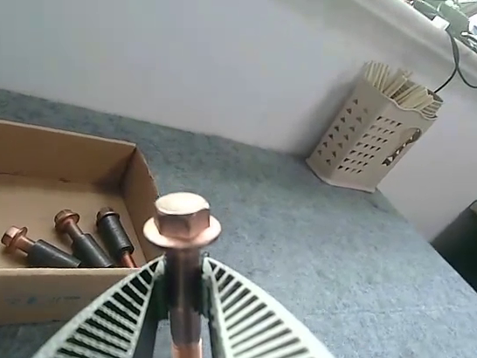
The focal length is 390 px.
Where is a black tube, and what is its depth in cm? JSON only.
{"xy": [89, 252], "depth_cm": 29.3}
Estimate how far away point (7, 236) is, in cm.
27.1
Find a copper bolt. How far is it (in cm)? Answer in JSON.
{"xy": [16, 239], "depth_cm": 27.3}
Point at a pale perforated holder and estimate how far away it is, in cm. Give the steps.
Pixel: (373, 131)
Opposite edges: (339, 186), (395, 103)
Size in pixels = sqrt((395 - 339)^2 + (186 - 103)^2) = 100 px
True size: about 15.6 cm
Depth = focal length * true size / size in pixels = 390 * 15.6 / 100 = 60.8 cm
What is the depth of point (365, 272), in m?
0.49
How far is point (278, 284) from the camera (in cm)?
39.4
